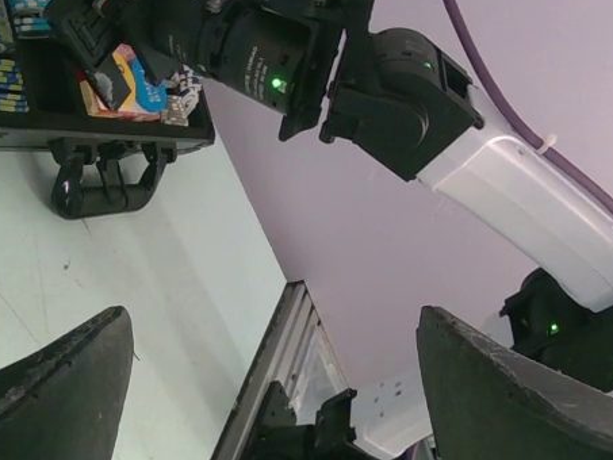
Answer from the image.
The distance between the lens and pixel (504, 60) is 71.3cm.
The camera's distance to pixel (126, 340) comes out to 14.2cm.
The distance between the lens and pixel (531, 242) is 40.1cm.
Pixel (179, 283) appears at a camera distance of 60.3cm.
Between pixel (324, 257) and pixel (612, 359), the one more in the foreground is pixel (612, 359).
Seen from the camera, pixel (25, 336) lies at a depth of 40.4cm.
